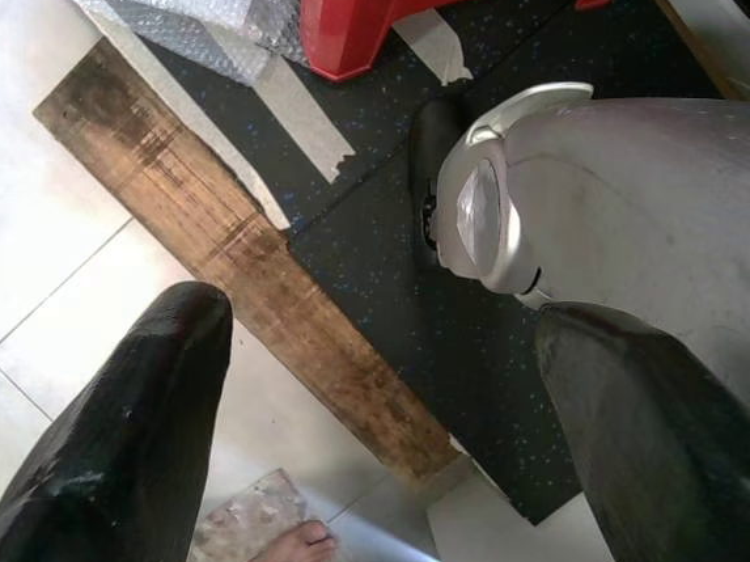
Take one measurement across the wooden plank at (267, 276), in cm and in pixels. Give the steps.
True span ≈ 68.1 cm
Opposite edges: (68, 76), (450, 459)
Span in the image = √((450 − 68)² + (459 − 76)²) = 541 px
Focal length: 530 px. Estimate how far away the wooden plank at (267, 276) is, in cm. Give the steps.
Depth = focal length × true span / span in the image = 530 × 68.1 / 541 = 66.7 cm
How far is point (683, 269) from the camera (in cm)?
12.0
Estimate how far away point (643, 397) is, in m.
0.068
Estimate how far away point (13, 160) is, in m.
0.694
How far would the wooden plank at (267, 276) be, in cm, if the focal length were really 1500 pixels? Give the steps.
Depth = focal length × true span / span in the image = 1500 × 68.1 / 541 = 188.8 cm
